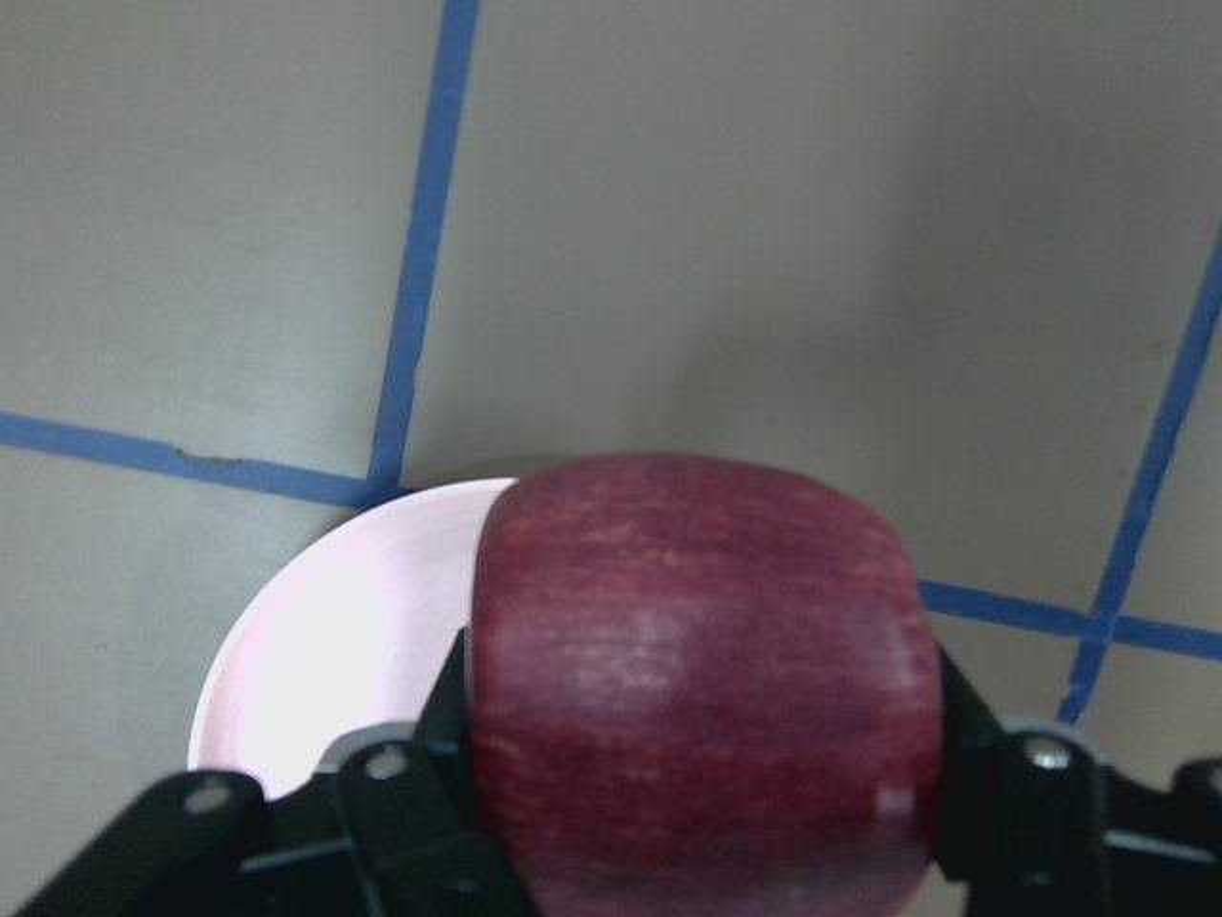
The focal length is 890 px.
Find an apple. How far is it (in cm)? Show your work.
Pixel: (707, 702)
Edges: (470, 685), (938, 685)
Apparent span = 938 - 470 = 468 px
Real span: about 6.3 cm
Depth = focal length * real span / apparent span = 890 * 6.3 / 468 = 12.0 cm
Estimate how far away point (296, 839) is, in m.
0.102
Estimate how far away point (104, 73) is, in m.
0.252
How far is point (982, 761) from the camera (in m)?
0.113
